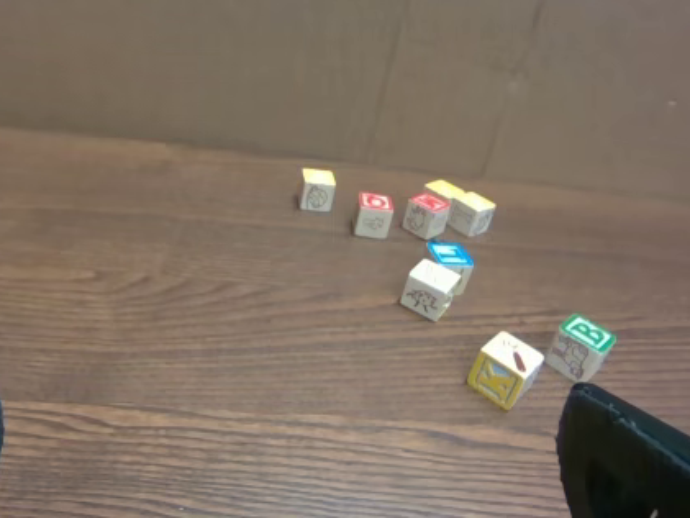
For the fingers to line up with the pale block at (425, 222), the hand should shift 0.14 m right.
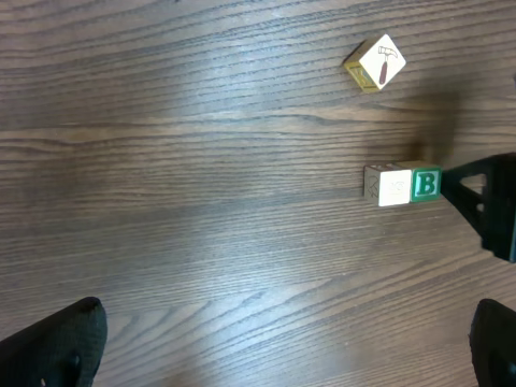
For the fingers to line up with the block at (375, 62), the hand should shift 0.07 m right.
